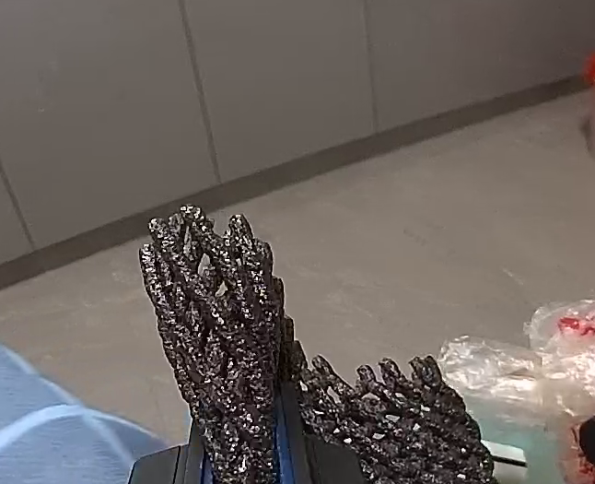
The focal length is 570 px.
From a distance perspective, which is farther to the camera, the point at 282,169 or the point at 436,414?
the point at 282,169

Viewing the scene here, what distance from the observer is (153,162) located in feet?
3.71

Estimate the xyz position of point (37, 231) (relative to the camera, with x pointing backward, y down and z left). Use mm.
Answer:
(-1087, -24, 534)

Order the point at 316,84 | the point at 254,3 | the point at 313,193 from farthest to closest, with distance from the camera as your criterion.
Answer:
the point at 313,193 > the point at 316,84 > the point at 254,3

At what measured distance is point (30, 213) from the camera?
3.466 feet

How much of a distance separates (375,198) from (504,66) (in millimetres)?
570

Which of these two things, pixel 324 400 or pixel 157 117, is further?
pixel 157 117

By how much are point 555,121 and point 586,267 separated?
2.133 feet

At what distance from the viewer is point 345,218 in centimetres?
121.4

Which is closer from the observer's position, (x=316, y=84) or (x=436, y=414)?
(x=436, y=414)

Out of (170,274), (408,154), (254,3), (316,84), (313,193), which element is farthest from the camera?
(408,154)

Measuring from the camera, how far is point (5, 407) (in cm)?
26.1

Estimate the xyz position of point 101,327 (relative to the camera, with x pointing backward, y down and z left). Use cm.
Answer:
(-102.1, 16.1, 36.8)

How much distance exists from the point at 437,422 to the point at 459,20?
135.3 cm

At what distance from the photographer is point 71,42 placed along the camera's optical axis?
3.044 ft

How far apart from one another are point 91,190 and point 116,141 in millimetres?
115

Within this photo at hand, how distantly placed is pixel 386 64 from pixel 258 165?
0.38m

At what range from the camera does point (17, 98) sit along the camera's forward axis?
0.93 m

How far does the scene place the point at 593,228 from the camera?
111.9 cm

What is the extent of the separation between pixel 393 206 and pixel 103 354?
680 millimetres

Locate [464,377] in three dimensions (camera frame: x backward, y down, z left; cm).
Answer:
(-21.1, 5.2, -6.6)

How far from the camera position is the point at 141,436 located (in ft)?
0.95

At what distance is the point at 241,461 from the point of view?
9.5 centimetres
